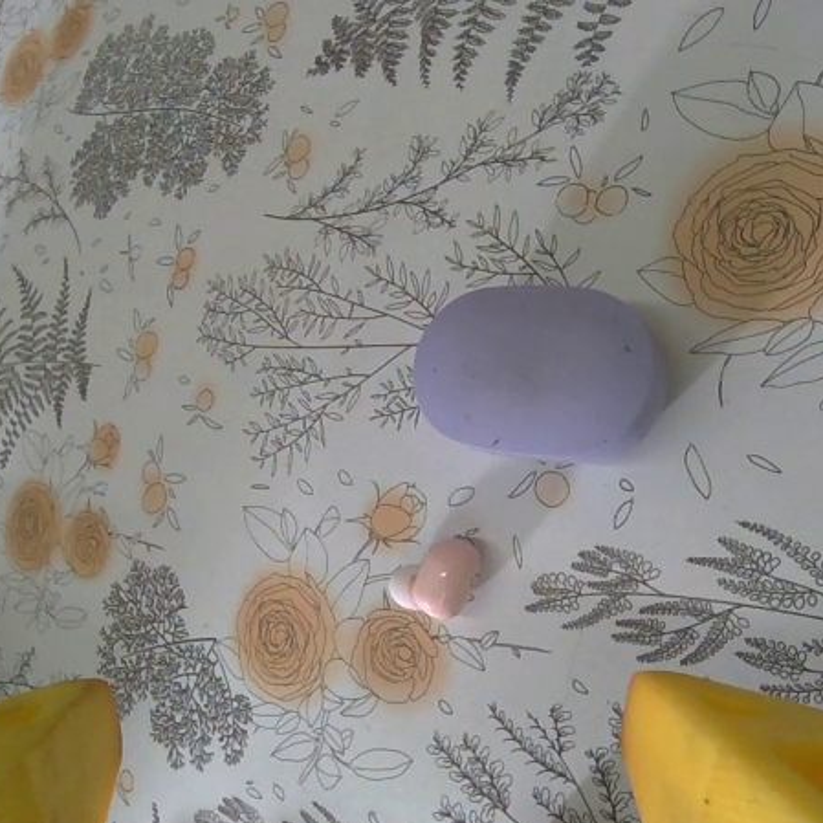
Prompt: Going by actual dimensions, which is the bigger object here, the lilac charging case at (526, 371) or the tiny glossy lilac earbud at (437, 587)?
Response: The lilac charging case

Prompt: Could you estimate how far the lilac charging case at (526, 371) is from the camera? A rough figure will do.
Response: Approx. 6 inches

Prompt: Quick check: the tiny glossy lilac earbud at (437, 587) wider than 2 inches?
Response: Nope

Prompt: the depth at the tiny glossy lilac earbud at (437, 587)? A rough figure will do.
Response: Approx. 7 inches

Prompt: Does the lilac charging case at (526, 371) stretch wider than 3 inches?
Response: Nope

